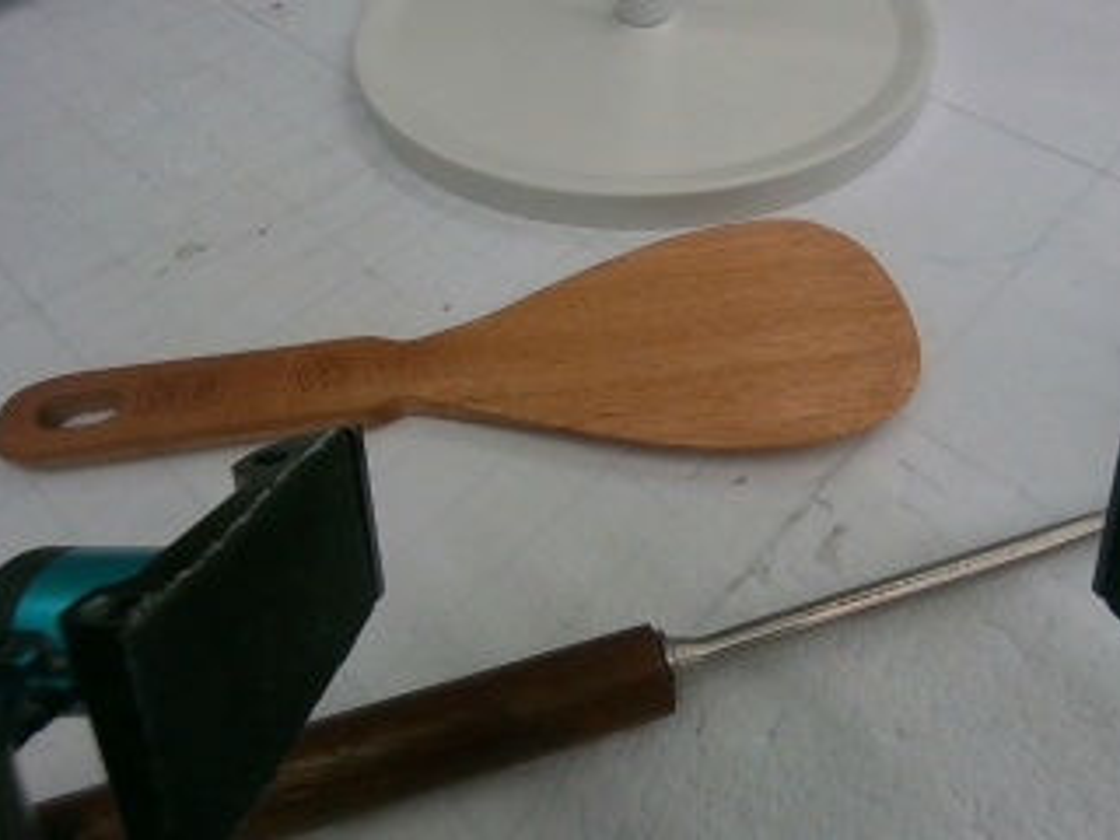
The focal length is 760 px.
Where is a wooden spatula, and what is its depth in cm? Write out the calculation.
Position in the image: (722, 341)
Edge pixels: (18, 392), (911, 323)
Size in pixels = √((911 − 18)² + (392 − 323)²) = 896 px
True size ≈ 21.9 cm
Distance from the camera = focal length × true size ÷ size in pixels = 760 × 21.9 ÷ 896 = 18.6 cm
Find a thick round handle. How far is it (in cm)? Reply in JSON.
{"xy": [498, 719], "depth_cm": 13.0}
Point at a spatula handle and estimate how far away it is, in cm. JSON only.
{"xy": [145, 411], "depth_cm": 17.7}
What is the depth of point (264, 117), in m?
0.26
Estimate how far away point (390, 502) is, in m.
0.17
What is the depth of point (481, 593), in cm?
16.0
